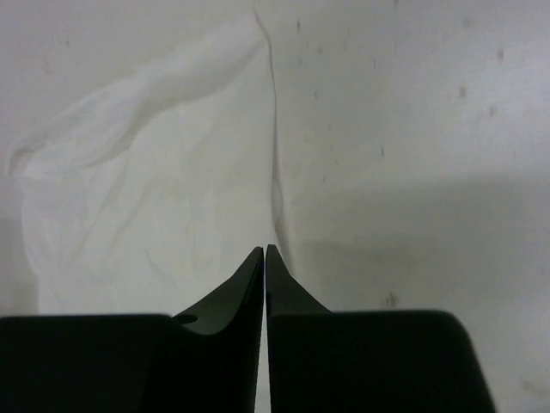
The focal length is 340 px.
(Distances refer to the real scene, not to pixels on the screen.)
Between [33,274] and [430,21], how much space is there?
1.518 ft

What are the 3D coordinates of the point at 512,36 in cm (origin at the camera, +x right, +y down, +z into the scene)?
(9.8, -7.2, 13.9)

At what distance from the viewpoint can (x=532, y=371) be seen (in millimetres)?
151

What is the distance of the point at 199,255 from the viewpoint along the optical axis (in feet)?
0.82

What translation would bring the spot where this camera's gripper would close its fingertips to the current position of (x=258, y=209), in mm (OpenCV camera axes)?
(-7, -19, 68)

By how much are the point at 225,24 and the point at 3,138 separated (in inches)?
13.46

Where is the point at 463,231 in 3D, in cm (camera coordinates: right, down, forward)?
(8.8, 1.1, 15.8)

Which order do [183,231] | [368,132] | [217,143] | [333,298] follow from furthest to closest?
[183,231], [217,143], [333,298], [368,132]

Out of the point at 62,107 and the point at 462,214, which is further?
the point at 62,107

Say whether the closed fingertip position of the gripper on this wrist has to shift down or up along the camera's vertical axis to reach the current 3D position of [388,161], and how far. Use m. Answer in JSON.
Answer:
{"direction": "up", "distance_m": 0.044}

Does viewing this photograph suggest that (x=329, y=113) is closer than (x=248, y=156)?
Yes

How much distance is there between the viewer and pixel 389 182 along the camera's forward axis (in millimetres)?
173

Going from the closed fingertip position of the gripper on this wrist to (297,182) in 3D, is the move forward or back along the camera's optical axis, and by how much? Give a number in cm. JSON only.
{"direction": "forward", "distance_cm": 5.1}

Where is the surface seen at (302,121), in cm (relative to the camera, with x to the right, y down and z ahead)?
(1.5, -5.0, 19.3)

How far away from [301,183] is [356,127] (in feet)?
0.15

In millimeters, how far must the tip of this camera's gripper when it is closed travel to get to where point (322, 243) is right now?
57

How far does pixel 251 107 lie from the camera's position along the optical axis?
0.688 feet

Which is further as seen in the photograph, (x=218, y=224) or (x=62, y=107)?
(x=62, y=107)

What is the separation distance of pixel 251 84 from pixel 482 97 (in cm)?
12.5

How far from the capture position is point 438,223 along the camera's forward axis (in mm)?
163

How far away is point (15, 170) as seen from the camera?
1.269ft

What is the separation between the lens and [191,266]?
0.837 feet

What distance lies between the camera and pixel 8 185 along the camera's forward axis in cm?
40.1

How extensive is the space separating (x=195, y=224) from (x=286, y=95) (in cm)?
11.3

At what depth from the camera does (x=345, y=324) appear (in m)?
0.03

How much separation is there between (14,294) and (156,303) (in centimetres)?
28.7

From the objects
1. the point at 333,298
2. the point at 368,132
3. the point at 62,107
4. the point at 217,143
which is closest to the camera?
the point at 368,132
